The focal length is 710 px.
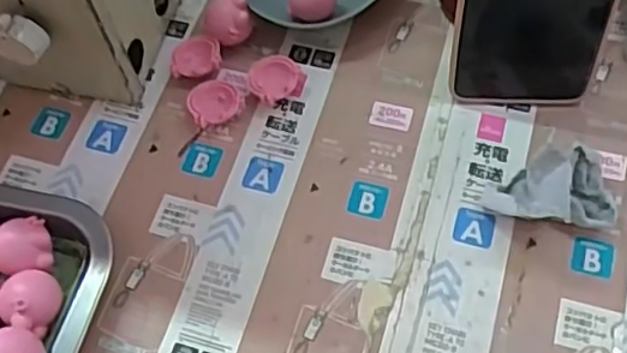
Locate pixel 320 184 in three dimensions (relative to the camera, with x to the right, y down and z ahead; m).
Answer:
(0.004, 0.004, 0.389)

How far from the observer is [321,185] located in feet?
1.27

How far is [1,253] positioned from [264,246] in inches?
5.14

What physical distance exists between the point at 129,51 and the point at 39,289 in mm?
136

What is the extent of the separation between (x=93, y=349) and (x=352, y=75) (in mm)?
208

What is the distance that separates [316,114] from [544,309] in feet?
0.53

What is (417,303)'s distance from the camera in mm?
356

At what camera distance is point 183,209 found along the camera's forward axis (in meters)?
0.39

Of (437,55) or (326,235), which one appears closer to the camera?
(326,235)

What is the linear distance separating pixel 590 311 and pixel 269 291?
0.518 ft

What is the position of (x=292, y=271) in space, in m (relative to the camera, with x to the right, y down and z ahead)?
(-0.011, 0.049, 0.367)

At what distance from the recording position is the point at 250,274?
0.37 metres

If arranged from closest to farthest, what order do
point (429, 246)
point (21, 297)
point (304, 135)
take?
1. point (21, 297)
2. point (429, 246)
3. point (304, 135)

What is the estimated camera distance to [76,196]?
1.284 ft

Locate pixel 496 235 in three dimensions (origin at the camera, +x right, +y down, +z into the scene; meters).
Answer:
(0.095, 0.031, 0.369)

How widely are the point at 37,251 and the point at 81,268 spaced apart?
0.075 ft

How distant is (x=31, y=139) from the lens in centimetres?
40.8

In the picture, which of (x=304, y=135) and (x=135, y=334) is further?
(x=304, y=135)

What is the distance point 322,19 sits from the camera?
0.43m

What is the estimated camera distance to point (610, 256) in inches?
14.17

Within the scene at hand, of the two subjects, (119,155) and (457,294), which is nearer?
(457,294)

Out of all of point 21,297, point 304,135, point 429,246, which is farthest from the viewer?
point 304,135

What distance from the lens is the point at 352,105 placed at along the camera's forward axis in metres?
0.41
